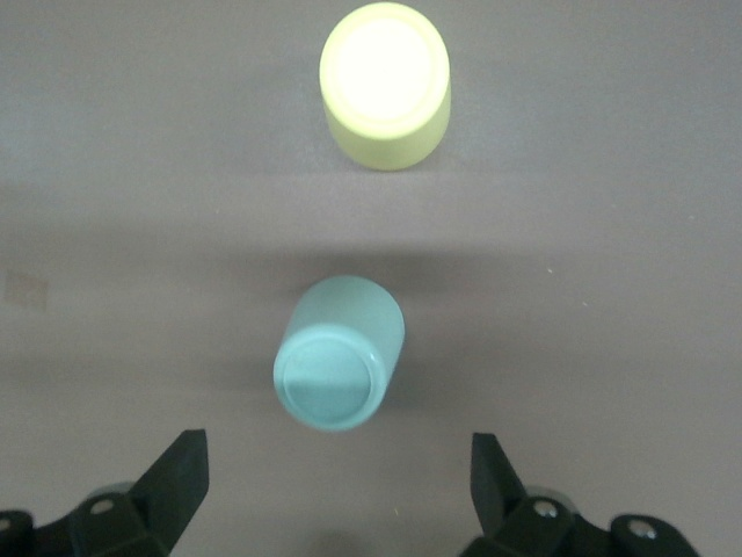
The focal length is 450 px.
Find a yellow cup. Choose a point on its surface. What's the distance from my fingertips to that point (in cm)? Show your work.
Where the fingertips would meet: pixel (344, 443), depth ≈ 16.4 cm
Yellow cup: pixel (386, 82), depth ≈ 19.2 cm
Ahead = object depth − fingertip depth = 19.2 − 16.4 = 2.8 cm
Right of the fingertips ≈ 1.6 cm
Down from the fingertips ≈ -14.5 cm
Distance = √(ahead² + right² + down²) = √(2.8² + 1.6² + (-14.5)²) = 14.9 cm
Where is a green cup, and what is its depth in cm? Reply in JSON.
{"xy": [339, 368], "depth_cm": 21.8}
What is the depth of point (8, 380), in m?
0.32
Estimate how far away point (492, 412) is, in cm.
30.7
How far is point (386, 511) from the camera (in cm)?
32.5
